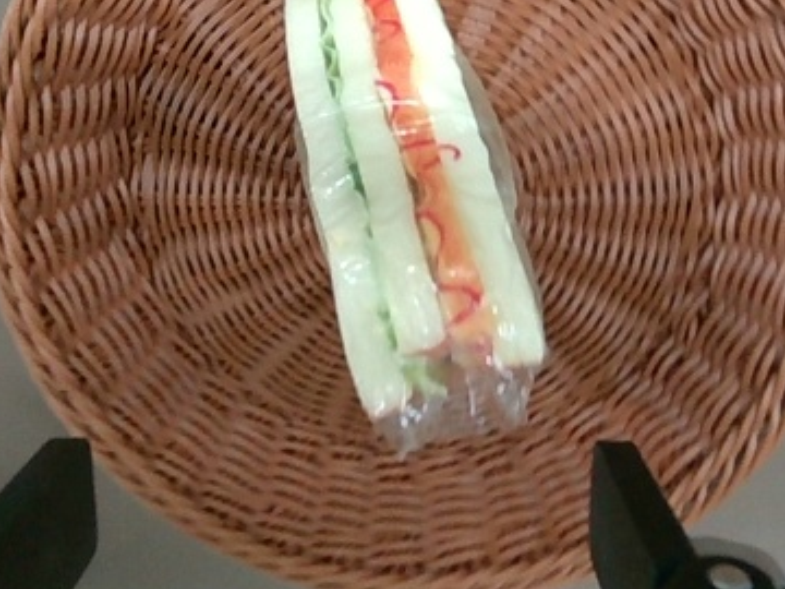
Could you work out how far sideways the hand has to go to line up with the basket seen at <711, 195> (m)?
Looks like 0.12 meters right.
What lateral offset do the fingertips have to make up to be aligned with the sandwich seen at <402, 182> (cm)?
Approximately 1 centimeter right.
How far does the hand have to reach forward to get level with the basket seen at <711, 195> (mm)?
Roughly 153 millimeters ahead of the tips.
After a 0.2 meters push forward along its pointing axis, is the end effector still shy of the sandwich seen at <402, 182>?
no
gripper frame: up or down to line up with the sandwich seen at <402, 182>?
Go up.
